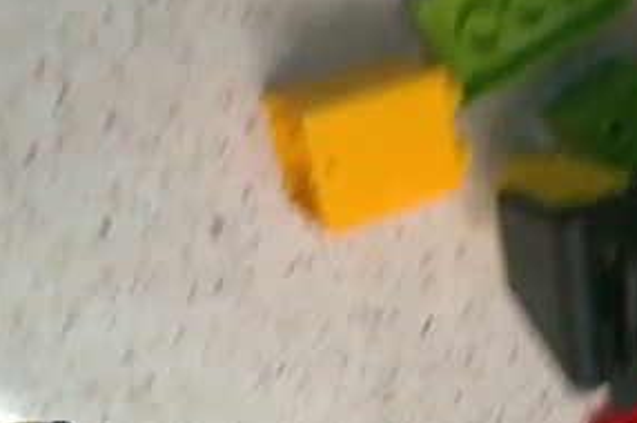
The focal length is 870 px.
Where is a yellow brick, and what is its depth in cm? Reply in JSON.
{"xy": [370, 148], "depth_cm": 20.6}
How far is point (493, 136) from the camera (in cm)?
25.7
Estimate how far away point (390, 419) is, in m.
0.26
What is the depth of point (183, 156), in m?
0.22
